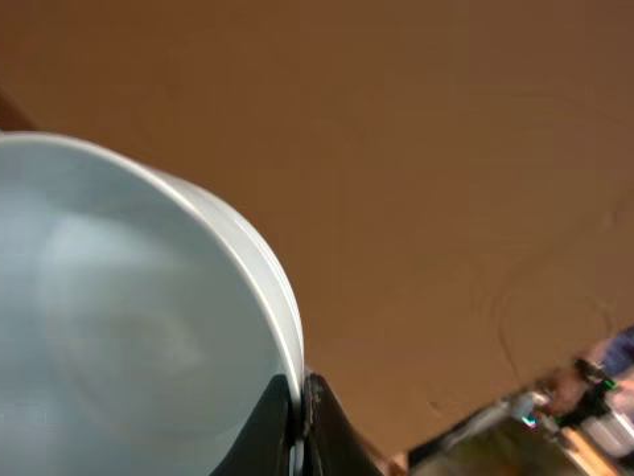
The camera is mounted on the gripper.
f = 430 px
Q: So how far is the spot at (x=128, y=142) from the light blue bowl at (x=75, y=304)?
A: Approximately 37.2 centimeters.
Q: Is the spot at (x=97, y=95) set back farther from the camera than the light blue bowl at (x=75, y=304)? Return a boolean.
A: true
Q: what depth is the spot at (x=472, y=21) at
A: About 39.3 centimeters.
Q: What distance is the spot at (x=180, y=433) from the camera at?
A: Estimated at 14.6 centimeters.
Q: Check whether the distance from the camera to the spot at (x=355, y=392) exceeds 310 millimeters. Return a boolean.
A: true
